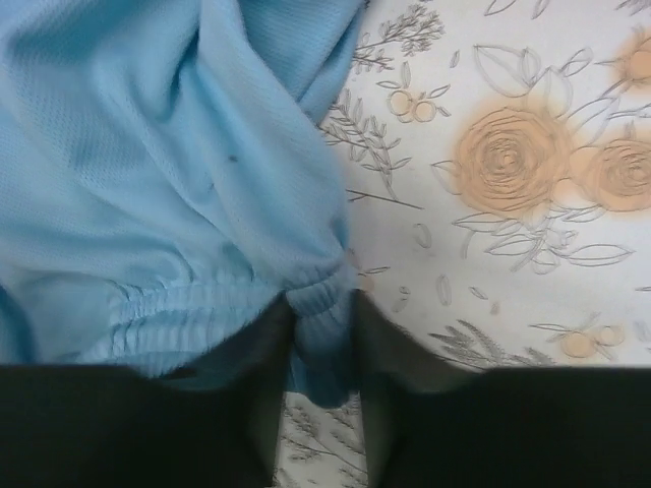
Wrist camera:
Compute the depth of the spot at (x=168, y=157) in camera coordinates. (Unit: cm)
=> Approx. 16.5 cm
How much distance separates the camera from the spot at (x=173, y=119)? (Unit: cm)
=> Approx. 16.7 cm
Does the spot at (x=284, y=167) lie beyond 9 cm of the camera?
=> Yes
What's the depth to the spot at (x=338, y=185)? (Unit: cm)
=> Approx. 14.9 cm
